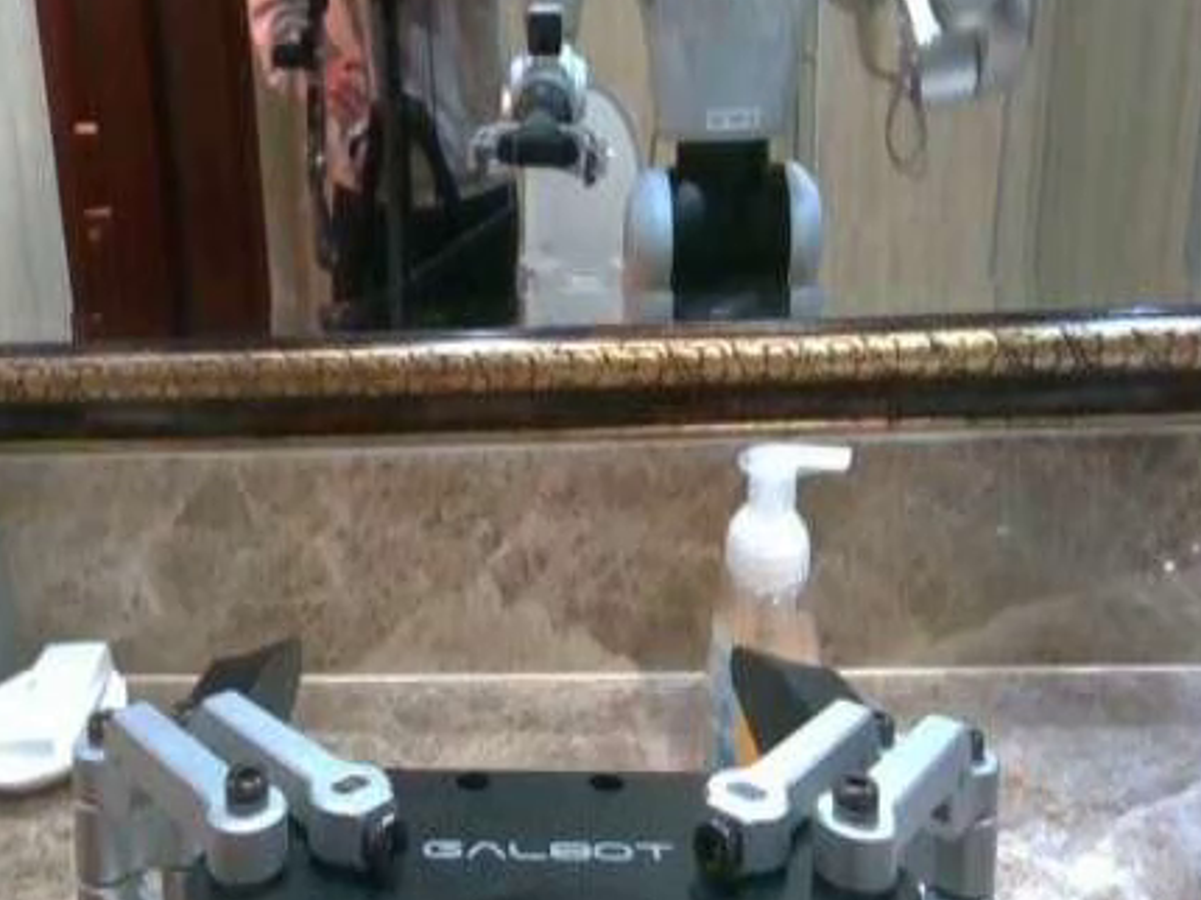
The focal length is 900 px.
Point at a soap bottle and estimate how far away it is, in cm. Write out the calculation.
Position in the image: (761, 610)
Endpoints: (719, 599), (810, 614)
Apparent size = sqrt((810 - 719)^2 + (614 - 599)^2) = 92 px
Physical size ≈ 3.5 cm
Depth = focal length * physical size / apparent size = 900 * 3.5 / 92 = 34.2 cm
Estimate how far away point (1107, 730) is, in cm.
39.1
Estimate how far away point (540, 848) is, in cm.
11.2
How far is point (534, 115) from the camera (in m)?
0.738
